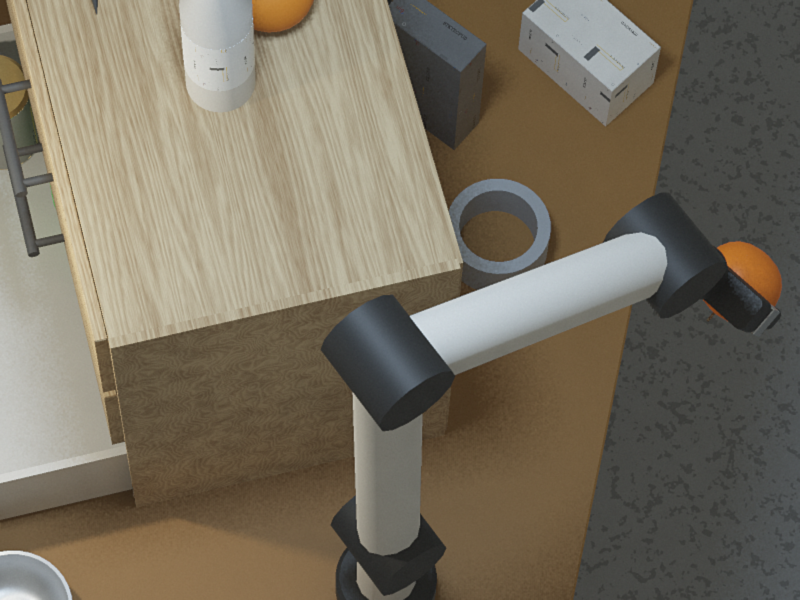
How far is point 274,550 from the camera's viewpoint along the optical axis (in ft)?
9.92

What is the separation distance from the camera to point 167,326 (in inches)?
105.62

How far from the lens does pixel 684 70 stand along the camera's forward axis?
4.29 metres

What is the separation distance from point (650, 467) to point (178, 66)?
1.45 metres

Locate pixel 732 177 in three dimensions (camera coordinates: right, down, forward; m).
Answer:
(0.436, -0.161, 4.233)

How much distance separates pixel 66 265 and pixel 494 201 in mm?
420

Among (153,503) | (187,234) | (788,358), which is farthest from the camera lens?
(788,358)

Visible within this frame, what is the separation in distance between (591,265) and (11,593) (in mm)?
716

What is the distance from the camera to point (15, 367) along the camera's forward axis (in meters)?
3.08

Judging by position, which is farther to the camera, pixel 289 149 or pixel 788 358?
pixel 788 358

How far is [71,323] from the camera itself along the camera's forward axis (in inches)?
121.90

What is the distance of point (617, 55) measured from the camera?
10.329ft

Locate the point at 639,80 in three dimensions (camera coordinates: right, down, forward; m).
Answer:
(0.236, -0.216, 3.180)

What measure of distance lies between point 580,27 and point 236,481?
0.56 m

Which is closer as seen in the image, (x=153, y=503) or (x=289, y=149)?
(x=289, y=149)

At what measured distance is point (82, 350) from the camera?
3.09 meters

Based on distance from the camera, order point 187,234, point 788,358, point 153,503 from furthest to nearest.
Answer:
point 788,358
point 153,503
point 187,234

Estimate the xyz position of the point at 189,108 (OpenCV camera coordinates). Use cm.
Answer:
(-18.0, -16.4, 276.3)

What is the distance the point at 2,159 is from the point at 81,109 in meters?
0.39

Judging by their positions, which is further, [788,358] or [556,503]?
[788,358]

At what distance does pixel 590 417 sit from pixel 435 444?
15.1cm

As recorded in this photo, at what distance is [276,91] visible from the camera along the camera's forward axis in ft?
9.09

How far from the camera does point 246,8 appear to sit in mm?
2637
